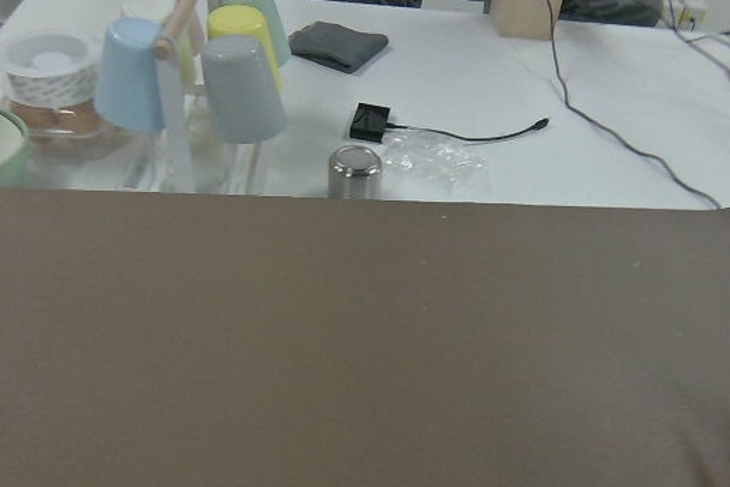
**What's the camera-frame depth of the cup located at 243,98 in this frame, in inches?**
26.3 inches, roughly.

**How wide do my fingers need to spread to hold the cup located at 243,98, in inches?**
Probably around 2.7 inches.

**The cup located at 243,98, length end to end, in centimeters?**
Around 10.7 centimeters long.

